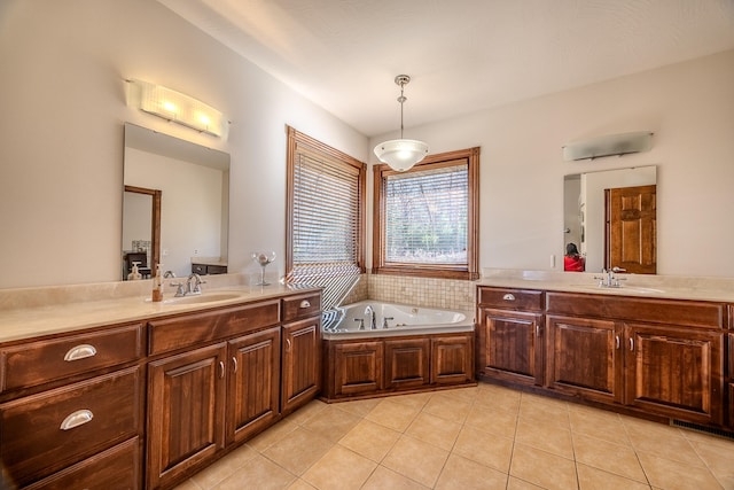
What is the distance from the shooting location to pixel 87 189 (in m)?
1.66

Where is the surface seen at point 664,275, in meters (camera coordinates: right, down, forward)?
(2.49, 0.26, 2.52)

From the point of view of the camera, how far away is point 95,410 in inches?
48.3

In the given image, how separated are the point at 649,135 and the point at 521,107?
1104mm

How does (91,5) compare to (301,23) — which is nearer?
(91,5)

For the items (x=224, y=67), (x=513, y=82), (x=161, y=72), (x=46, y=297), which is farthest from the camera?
(x=513, y=82)

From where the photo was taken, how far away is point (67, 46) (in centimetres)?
158

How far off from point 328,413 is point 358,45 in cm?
278

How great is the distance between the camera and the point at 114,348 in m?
1.27

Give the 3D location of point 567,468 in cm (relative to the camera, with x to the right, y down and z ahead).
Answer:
(114, 127, 170)

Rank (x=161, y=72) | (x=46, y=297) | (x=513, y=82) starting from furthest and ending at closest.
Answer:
(x=513, y=82), (x=161, y=72), (x=46, y=297)

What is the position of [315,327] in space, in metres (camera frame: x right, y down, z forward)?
(-0.41, 0.66, 2.41)

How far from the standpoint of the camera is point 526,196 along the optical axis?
10.1 ft

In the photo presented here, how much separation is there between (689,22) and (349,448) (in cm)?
361

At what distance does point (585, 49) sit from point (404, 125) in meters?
1.84

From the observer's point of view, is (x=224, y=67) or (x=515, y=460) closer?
(x=515, y=460)

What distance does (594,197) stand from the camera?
9.20 feet

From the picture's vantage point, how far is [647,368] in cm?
216

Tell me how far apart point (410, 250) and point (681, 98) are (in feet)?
9.07

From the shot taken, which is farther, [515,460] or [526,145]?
[526,145]

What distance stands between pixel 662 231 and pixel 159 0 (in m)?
4.12

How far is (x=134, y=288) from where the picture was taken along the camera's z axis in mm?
1823

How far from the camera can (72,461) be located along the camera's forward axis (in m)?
1.16
